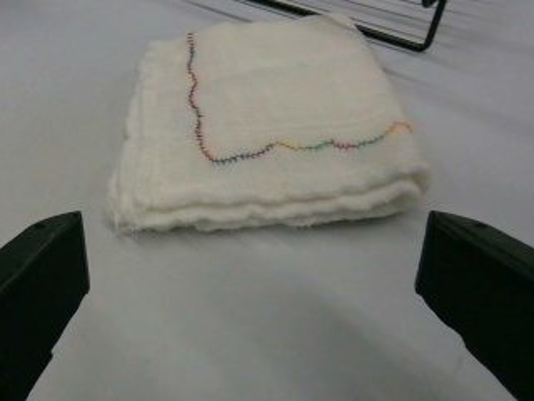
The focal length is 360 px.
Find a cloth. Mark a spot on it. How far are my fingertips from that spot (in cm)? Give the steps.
Where the fingertips would meet: at (246, 221), depth ≈ 11.2 cm
Cloth: at (266, 132), depth ≈ 17.1 cm
Ahead = object depth - fingertip depth = 17.1 - 11.2 = 5.9 cm
Right of the fingertips ≈ 1.4 cm
Down from the fingertips ≈ -3.8 cm
Straight-line distance = sqrt(ahead^2 + right^2 + down^2) = sqrt(5.9^2 + 1.4^2 + (-3.8)^2) = 7.2 cm
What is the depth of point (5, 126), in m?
0.232
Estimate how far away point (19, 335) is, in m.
0.064
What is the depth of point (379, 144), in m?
0.157
